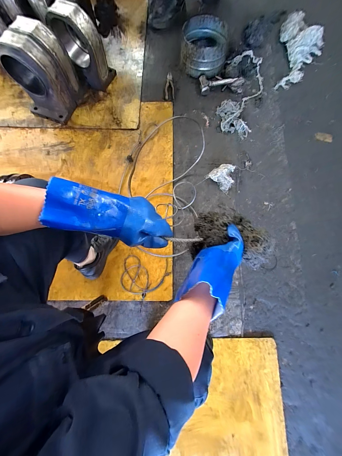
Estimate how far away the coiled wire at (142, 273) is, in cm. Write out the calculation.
Edge pixels: (121, 275), (169, 275)
True size ~ 21.1 cm
Size in pixels = 169 - 121 = 48 px
Focal length ~ 190 px
Depth = focal length * true size / size in pixels = 190 * 21.1 / 48 = 83.5 cm
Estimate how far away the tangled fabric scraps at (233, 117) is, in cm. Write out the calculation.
Edge pixels: (242, 100), (242, 139)
True size ~ 21.4 cm
Size in pixels = 139 - 100 = 39 px
Depth = focal length * true size / size in pixels = 190 * 21.4 / 39 = 104.3 cm
